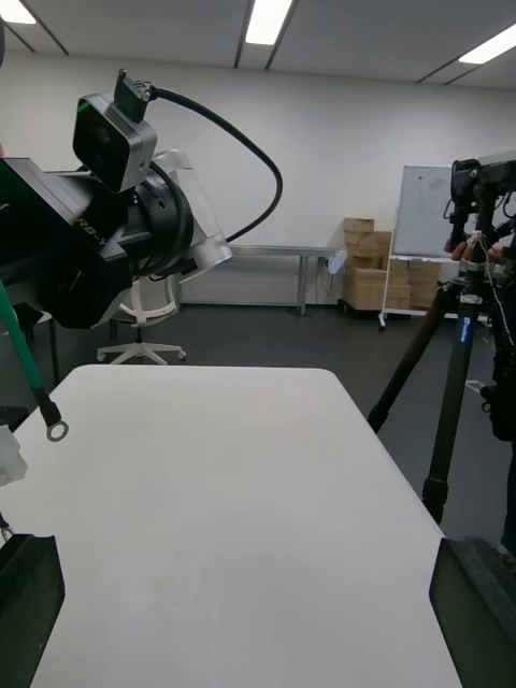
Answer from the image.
I'd like to know the distance between the spot at (40, 628) and the spot at (247, 77). In centimeters, please. Answer: 573 centimeters
I'd like to know the distance between the spot at (312, 22) and the spot at (354, 335). In centimeters, please. Answer: 300 centimeters
I'd like to know the distance between the spot at (381, 297) and the spot at (303, 305). In centimeters, please. Answer: 94 centimeters
Guess how far the spot at (381, 297) is from the lens. In centimeters, please. Answer: 512 centimeters
